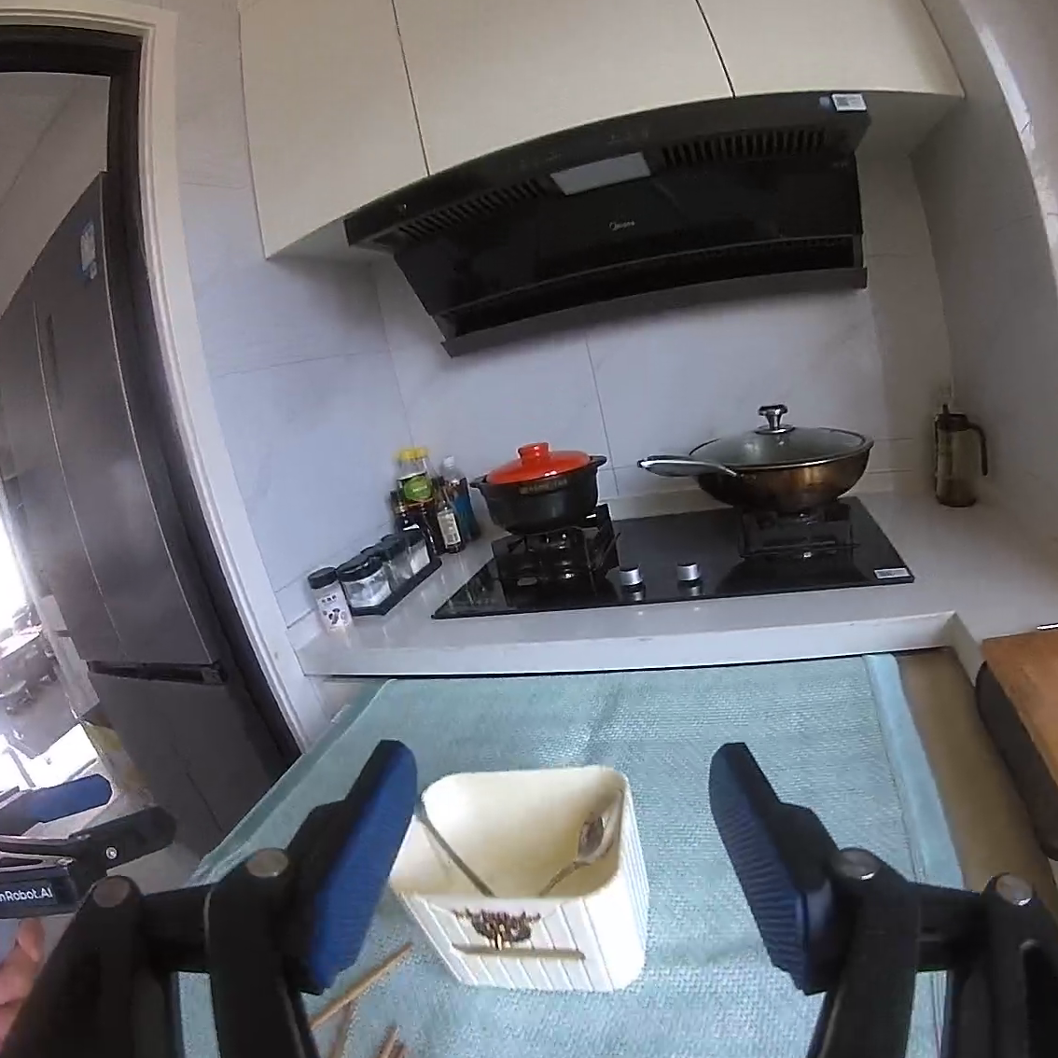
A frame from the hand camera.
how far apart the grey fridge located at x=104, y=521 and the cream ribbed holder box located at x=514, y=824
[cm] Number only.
114.4
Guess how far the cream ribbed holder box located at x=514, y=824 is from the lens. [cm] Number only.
44.5
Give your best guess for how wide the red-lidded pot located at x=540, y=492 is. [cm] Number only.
21.9
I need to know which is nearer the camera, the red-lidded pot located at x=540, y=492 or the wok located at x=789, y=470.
wok
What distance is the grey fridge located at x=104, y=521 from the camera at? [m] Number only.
0.956
